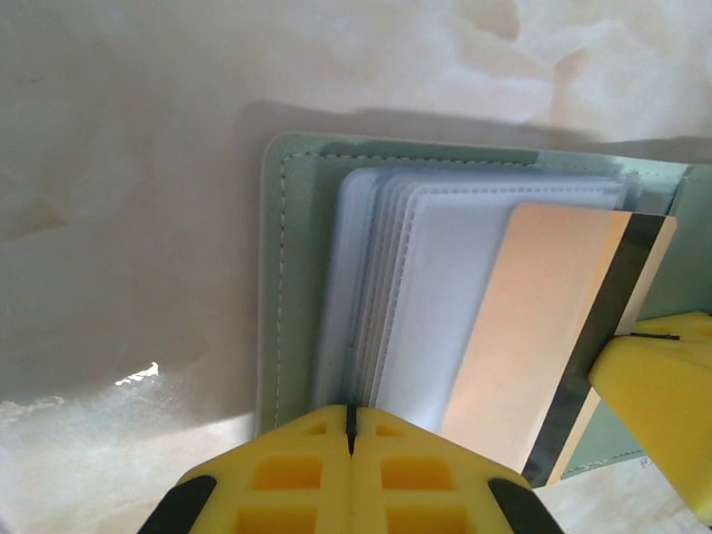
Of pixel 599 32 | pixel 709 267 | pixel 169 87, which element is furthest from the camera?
pixel 709 267

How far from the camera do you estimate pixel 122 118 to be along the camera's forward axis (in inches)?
2.58

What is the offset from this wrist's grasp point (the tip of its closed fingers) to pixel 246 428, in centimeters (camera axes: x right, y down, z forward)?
(-2.4, 0.1, 0.4)

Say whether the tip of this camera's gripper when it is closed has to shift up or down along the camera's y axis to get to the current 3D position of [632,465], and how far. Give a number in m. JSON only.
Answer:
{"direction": "down", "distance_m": 0.044}

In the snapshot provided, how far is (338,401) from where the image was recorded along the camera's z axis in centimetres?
9.5

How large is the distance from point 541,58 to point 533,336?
0.193 ft

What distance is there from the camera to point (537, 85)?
0.288 feet

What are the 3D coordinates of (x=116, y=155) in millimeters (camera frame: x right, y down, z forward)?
(-36, -18, 67)

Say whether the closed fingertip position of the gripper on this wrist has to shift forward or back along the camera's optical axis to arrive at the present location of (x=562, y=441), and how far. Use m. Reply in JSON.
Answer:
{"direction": "forward", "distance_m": 0.031}

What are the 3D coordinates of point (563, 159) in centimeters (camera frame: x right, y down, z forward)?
(4.8, -2.5, 9.7)

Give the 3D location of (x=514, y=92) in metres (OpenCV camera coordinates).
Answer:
(0.033, -0.035, 0.087)

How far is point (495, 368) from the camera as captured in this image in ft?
0.324

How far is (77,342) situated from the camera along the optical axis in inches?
3.03

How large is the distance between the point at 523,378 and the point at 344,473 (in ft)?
0.193

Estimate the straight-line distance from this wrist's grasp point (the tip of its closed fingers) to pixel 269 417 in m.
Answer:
0.019

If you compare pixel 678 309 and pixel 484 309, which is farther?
pixel 678 309

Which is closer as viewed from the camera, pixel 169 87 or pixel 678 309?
pixel 169 87

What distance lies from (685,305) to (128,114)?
15.6 cm

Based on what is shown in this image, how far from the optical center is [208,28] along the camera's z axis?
65 mm

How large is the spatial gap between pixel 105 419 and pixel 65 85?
0.200 feet

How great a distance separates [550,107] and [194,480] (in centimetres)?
9.5

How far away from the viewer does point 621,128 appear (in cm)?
10.0

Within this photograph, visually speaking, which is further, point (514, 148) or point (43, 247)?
point (514, 148)

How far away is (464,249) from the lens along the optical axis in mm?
82

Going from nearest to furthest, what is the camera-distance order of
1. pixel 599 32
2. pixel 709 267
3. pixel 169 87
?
pixel 169 87, pixel 599 32, pixel 709 267

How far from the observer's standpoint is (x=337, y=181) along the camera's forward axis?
80mm

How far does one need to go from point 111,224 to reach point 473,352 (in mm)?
74
